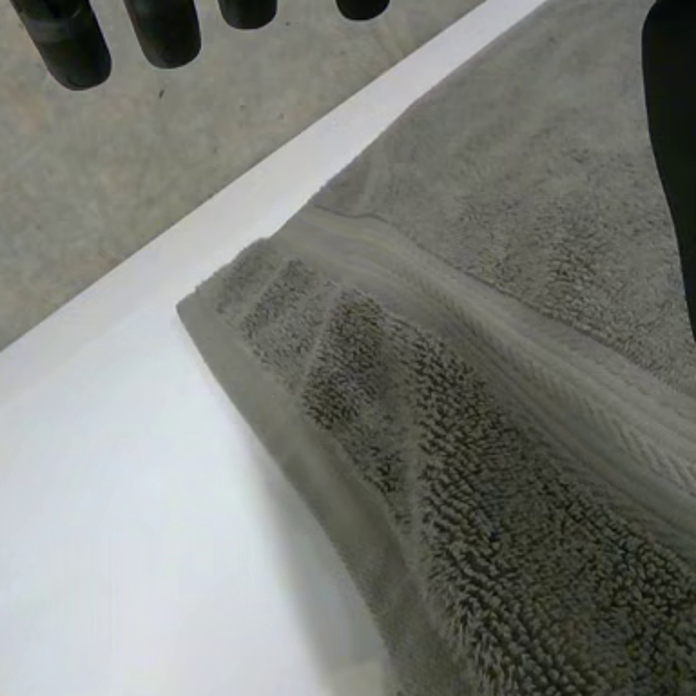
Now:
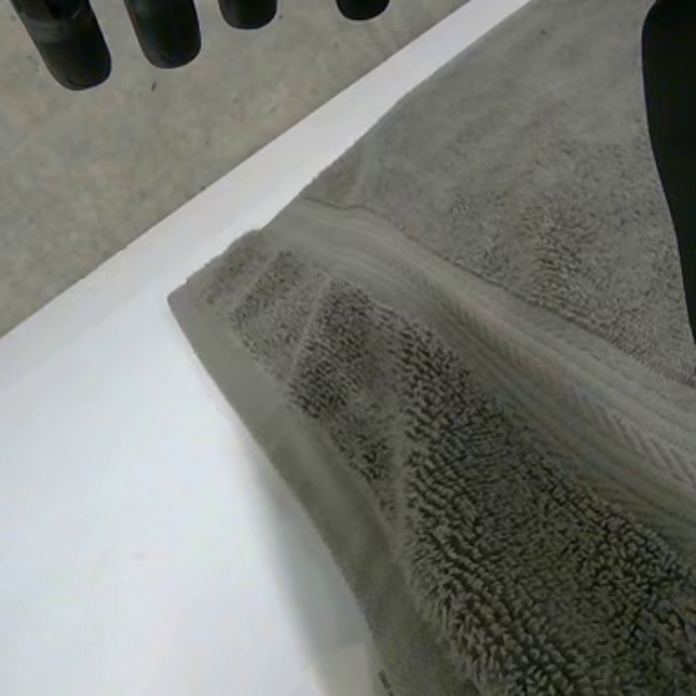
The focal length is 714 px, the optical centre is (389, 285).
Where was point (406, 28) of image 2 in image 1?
[413, 35]
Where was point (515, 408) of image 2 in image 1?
[530, 423]
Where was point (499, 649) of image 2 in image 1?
[517, 669]
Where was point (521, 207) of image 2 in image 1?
[532, 217]
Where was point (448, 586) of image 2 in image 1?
[464, 603]
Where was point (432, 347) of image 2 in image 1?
[445, 358]
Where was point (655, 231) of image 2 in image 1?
[669, 241]
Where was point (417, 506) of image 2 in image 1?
[433, 521]
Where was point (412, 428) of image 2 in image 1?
[426, 441]
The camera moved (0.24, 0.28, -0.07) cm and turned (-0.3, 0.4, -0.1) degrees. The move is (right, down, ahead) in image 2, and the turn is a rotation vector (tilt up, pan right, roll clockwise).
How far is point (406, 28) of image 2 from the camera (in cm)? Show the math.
Same point in image 1: (413, 35)
Lens distortion: small
With the camera's turn undone = (413, 35) rotated by (0.3, -0.4, 0.1) degrees = (408, 31)
Shift in y = 31 - 28 = 3 px, too small to triangulate
Depth ~ 69.8 cm
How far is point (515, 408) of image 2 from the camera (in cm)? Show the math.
Same point in image 1: (530, 423)
Lens distortion: small
With the camera's turn undone = (530, 423) rotated by (0.3, -0.4, 0.1) degrees = (524, 419)
Shift in y = 419 - 408 = 11 px
Pixels from centre = 419 - 285 = 134 px
Depth = (focal length * move down - pixels from centre * move ahead) / shift = (714 * 0.28 - 134 * (-0.07)) / 11 = (199.92 - (-9.38)) / 11 = 209.3 / 11 = 19.0 cm
